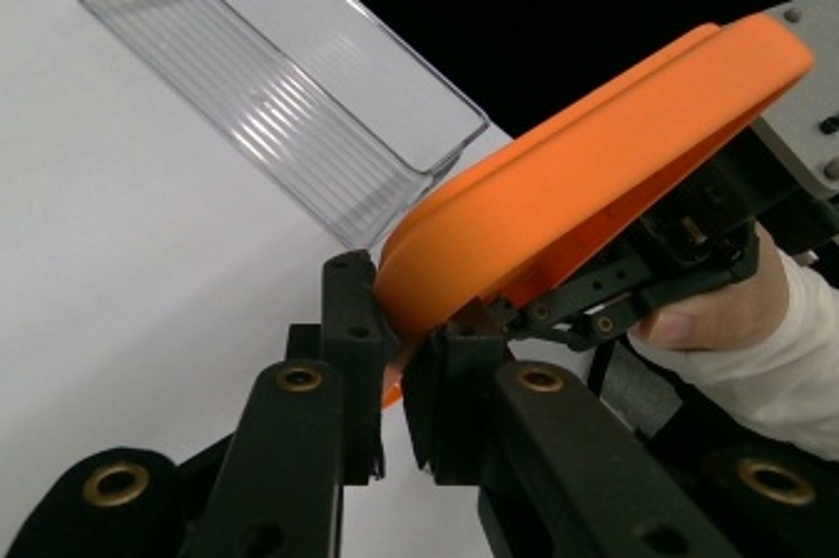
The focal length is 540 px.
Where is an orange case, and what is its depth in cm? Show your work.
Location: (506, 230)
Opposite edges: (383, 307), (804, 46)
Apparent size = sqrt((804 - 383)^2 + (307 - 46)^2) = 495 px
Real size: about 8.2 cm
Depth = focal length * real size / apparent size = 540 * 8.2 / 495 = 8.9 cm
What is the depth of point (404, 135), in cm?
41.4
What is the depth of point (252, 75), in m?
0.38
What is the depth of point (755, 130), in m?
0.15
